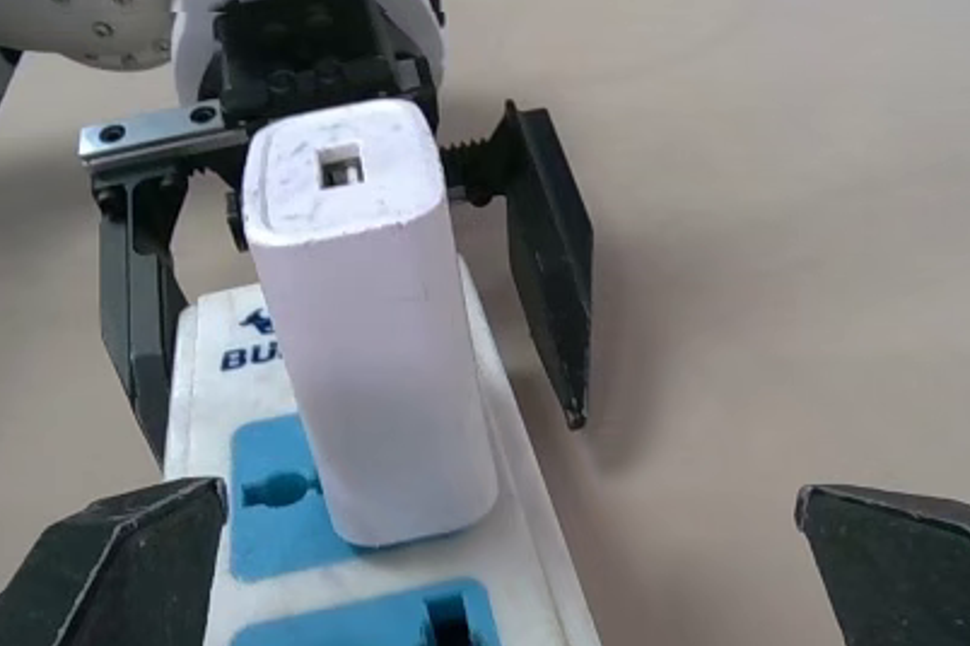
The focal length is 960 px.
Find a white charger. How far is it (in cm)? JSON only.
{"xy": [348, 235], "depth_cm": 11.3}
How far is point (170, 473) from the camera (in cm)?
15.6
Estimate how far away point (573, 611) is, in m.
0.13
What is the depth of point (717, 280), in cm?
21.9
